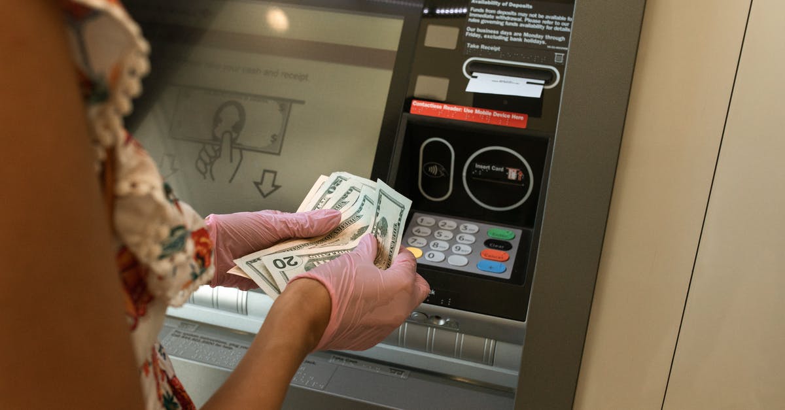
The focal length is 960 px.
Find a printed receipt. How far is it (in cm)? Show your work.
Pixel: (505, 85)
Edge pixels: (468, 82), (541, 88)
Size in the image = √((541 − 468)² + (88 − 82)²) = 73 px
True size ≈ 8.1 cm
Distance from the camera = focal length × true size ÷ size in the image = 960 × 8.1 ÷ 73 = 106.5 cm
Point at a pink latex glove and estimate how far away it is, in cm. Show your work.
Pixel: (366, 297)
Edge pixels: (314, 348), (413, 256)
Size in the image = √((413 − 314)² + (348 − 256)²) = 135 px
True size ≈ 12.7 cm
Distance from the camera = focal length × true size ÷ size in the image = 960 × 12.7 ÷ 135 = 90.3 cm
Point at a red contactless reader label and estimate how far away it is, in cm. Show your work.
Pixel: (468, 114)
Edge pixels: (412, 106), (526, 120)
Size in the image = √((526 − 412)² + (120 − 106)²) = 115 px
True size ≈ 12.6 cm
Distance from the camera = focal length × true size ÷ size in the image = 960 × 12.6 ÷ 115 = 105.2 cm
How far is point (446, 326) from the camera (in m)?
1.002
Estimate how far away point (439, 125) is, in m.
1.051
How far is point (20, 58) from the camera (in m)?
0.562
